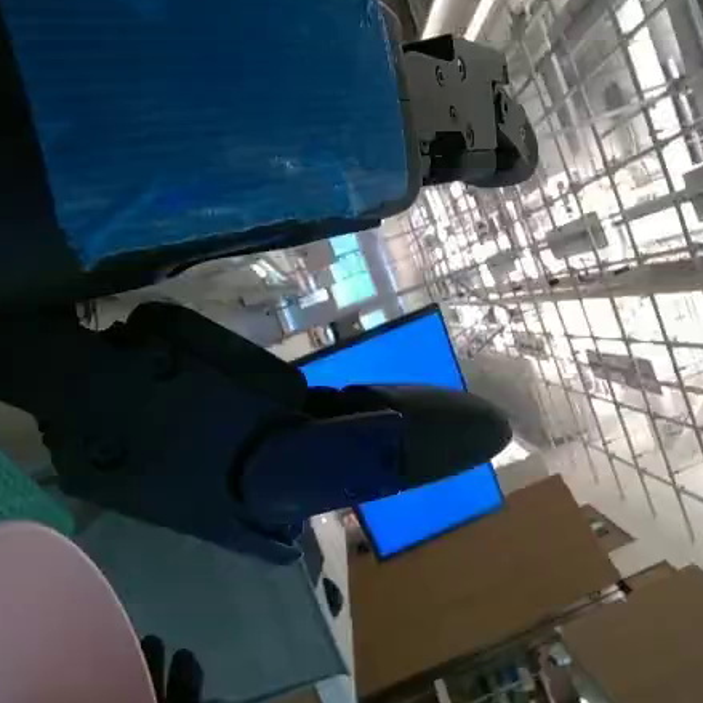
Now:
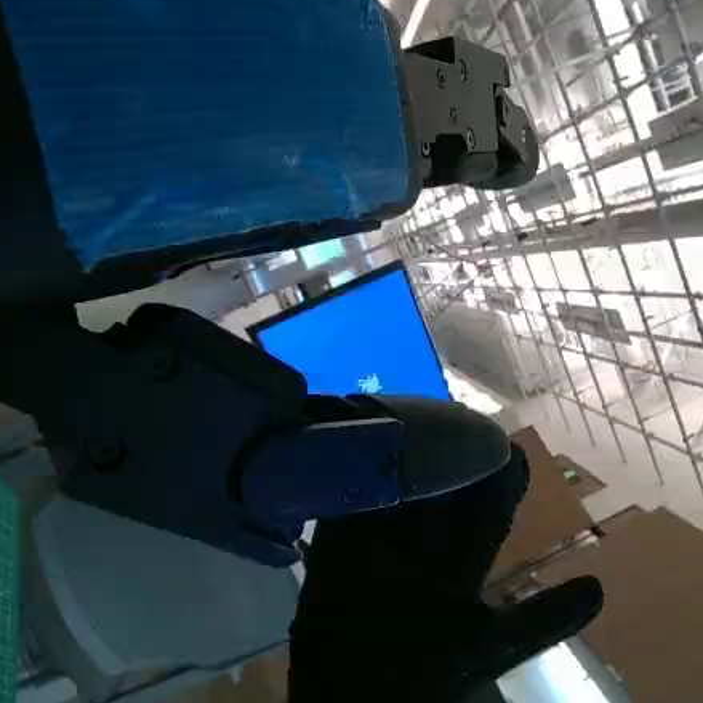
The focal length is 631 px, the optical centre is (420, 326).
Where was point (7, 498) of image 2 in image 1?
[62, 519]
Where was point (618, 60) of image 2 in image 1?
[654, 113]
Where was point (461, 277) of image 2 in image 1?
[492, 322]
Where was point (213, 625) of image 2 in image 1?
[238, 660]
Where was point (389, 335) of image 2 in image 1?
[423, 376]
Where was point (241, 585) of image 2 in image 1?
[267, 621]
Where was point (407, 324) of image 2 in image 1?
[441, 366]
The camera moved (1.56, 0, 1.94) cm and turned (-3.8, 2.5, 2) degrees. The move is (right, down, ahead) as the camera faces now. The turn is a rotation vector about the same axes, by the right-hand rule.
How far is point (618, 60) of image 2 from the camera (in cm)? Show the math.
Match in image 1: (654, 113)
Lens distortion: small
Without the rotation = (654, 113) rotated by (3.8, -2.5, -2) degrees = (620, 61)
Disparity in x = 620 − 618 = 2 px, too small to triangulate
Depth ≈ 379.7 cm
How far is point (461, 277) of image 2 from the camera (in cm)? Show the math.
Match in image 1: (492, 322)
Lens distortion: small
Without the rotation = (492, 322) rotated by (3.8, -2.5, -2) degrees = (463, 278)
Disparity in x = 463 − 461 = 2 px, too small to triangulate
Depth ≈ 618.7 cm
